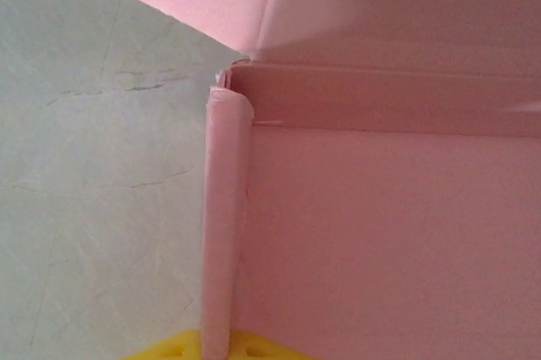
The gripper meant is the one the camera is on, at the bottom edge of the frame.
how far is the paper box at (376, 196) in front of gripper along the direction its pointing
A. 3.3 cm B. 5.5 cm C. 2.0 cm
A

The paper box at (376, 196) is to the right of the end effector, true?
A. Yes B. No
A

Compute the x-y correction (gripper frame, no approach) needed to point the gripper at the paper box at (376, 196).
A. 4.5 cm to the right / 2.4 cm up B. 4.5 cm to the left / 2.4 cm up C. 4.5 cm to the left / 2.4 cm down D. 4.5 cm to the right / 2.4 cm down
A

